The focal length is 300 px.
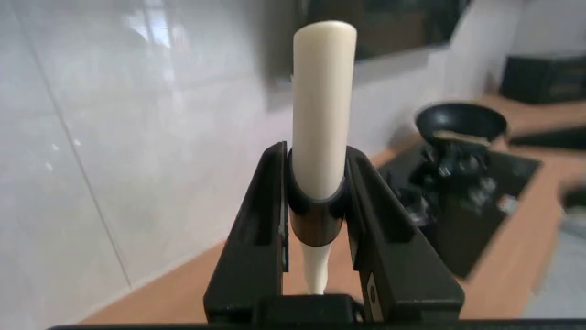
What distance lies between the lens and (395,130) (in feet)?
4.396

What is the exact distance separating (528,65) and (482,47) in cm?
35.9

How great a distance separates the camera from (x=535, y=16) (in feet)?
5.592

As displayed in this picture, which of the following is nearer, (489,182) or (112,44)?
(112,44)

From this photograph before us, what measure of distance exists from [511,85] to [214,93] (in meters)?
2.067

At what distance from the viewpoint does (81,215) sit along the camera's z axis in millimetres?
558

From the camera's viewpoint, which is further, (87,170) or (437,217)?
(437,217)

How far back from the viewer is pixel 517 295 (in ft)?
1.858

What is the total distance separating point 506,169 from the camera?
1.014 meters

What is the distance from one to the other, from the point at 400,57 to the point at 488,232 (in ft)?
2.455

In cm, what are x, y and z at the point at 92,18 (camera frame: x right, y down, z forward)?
(-32.0, -24.3, 48.2)

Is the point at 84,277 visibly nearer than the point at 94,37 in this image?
No

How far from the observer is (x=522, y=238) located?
0.706m

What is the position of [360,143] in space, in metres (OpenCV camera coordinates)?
(0.270, -0.098, 1.160)

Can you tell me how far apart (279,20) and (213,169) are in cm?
39.8

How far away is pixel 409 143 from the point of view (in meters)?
1.364

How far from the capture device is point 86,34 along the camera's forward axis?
1.580 ft
